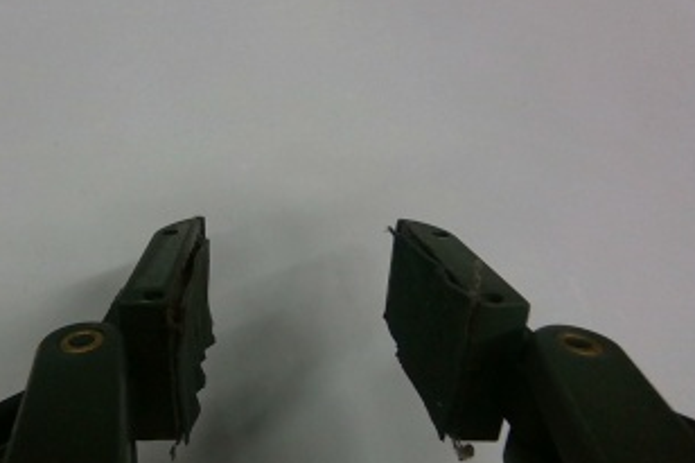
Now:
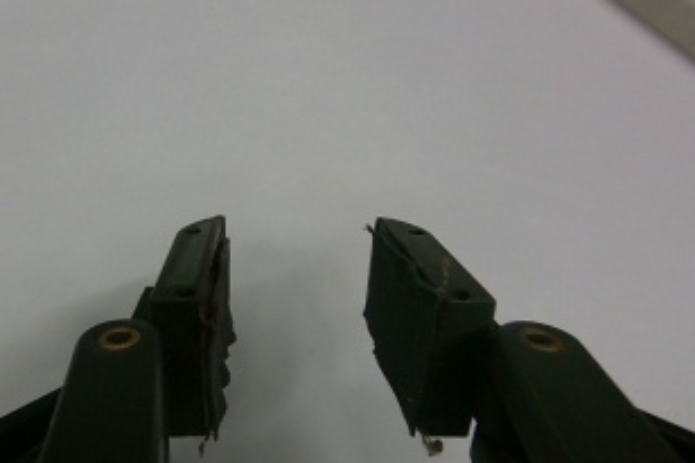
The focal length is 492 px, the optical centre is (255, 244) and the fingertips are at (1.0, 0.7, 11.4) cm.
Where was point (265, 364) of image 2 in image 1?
[271, 360]
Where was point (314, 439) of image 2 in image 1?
[331, 438]
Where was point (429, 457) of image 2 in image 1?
[460, 461]
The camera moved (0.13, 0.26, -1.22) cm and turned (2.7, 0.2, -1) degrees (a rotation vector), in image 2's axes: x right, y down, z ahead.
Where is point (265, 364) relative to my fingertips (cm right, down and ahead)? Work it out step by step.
Same point in image 1: (271, 360)
Lens distortion: small
Corrected for the turn = (271, 360) rotated by (-2.7, -0.2, 1) degrees = (267, 385)
Shift in y = 385 - 364 = 21 px
Pixels from centre = 385 - 244 = 141 px
Depth = (focal length * move down - pixels from centre * move ahead) / shift = (492 * 0.26 - 141 * (-1.22)) / 21 = (127.92 - (-172.02)) / 21 = 299.94 / 21 = 14.3 cm
Right of the camera = (x - centre x) * depth / focal length = (265 - 255) * 14.3 / 492 = 0.3 cm
Down from the camera = (y - centre y) * depth / focal length = (364 - 244) * 14.3 / 492 = 3.5 cm
Offset = (right, down, depth) - fingertips = (0.3, 3.5, 14.3) - (1.0, 0.7, 11.4) = (-0.7, 2.8, 2.9) cm
If I closed now, would that point be between the fingertips? no
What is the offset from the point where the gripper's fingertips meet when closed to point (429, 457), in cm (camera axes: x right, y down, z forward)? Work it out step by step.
Same point in image 1: (460, 461)
Lens distortion: small
Corrected for the turn = (460, 461) rotated by (-2.7, -0.2, 1) degrees = (458, 493)
Shift in y = 493 - 457 = 36 px
Pixels from centre = 493 - 244 = 249 px
Depth = (focal length * move down - pixels from centre * move ahead) / shift = (492 * 0.26 - 249 * (-1.22)) / 36 = (127.92 - (-303.78)) / 36 = 431.7 / 36 = 12.0 cm
Right of the camera = (x - centre x) * depth / focal length = (429 - 255) * 12.0 / 492 = 4.2 cm
Down from the camera = (y - centre y) * depth / focal length = (457 - 244) * 12.0 / 492 = 5.2 cm
Offset = (right, down, depth) - fingertips = (4.2, 5.2, 12.0) - (1.0, 0.7, 11.4) = (3.2, 4.5, 0.6) cm
If I closed now, would that point be between the fingertips? no
